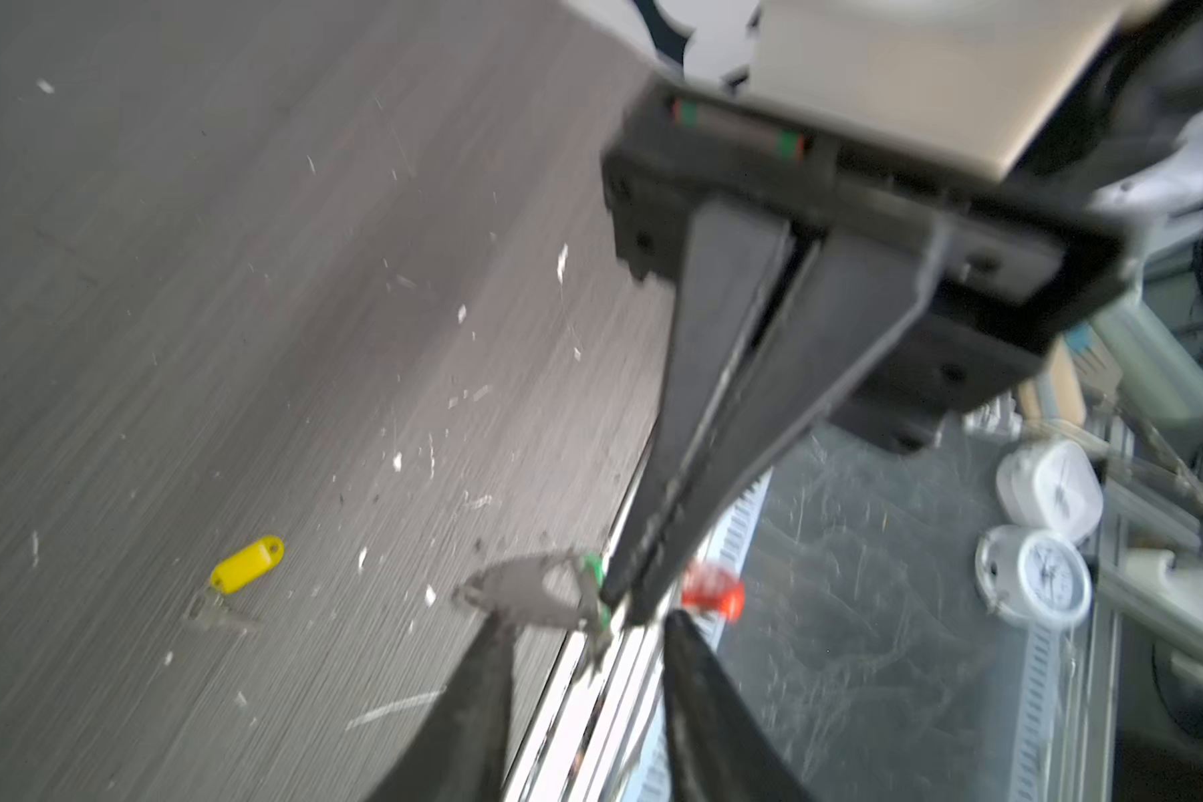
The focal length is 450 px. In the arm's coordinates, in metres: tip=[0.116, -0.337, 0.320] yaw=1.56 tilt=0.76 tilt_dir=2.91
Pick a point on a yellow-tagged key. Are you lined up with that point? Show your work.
Yellow-tagged key: pixel (248, 563)
Where the gripper would land if lowered straight down: (504, 550)
Error right in the image ≈ -0.192 m
Error up in the image ≈ -0.005 m
Image right, in the arm's axes = (cos(yaw), sin(yaw)) = (cos(1.56), sin(1.56)) = (0.011, 1.000)
Image up, in the arm's axes = (-sin(yaw), cos(yaw)) = (-1.000, 0.011)
Move = error right * image right + error up * image up = -0.192 * (0.011, 1.000) + (-0.005) * (-1.000, 0.011) = (0.003, -0.192) m
New position = tip + move = (0.116, -0.337) + (0.003, -0.192) = (0.119, -0.529) m
Length of the move = sqrt(0.003^2 + (-0.192)^2) = 0.192 m
Lined up (within 0.02 m)? 0.192 >= 0.02, so no
